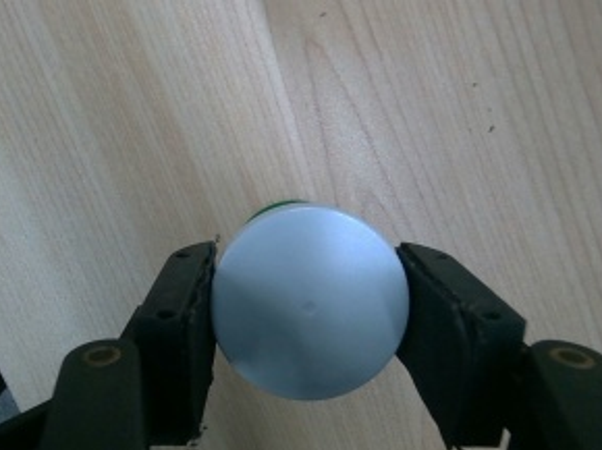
[request] Could a parallel gripper set to 0.02m close around the white lid at (x=308, y=283)? Answer yes or no.
[reply] no
[request] What's the distance to the white lid at (x=308, y=283) from the camera position, in m?
[reply] 0.084m
